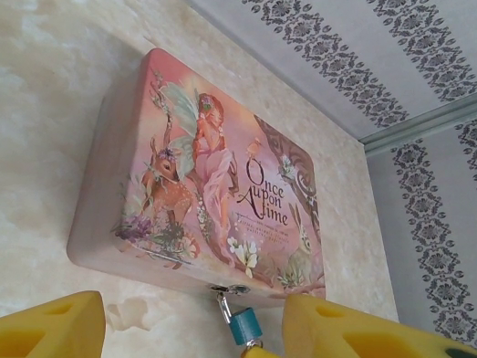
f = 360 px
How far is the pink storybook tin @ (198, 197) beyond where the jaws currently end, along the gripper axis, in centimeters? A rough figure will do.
Estimated 18 cm.
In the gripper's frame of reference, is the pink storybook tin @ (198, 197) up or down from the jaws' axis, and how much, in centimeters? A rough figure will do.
Move the gripper 6 cm down.
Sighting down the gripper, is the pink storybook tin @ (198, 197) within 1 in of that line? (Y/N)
N
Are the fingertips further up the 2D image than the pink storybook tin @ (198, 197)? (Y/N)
N.
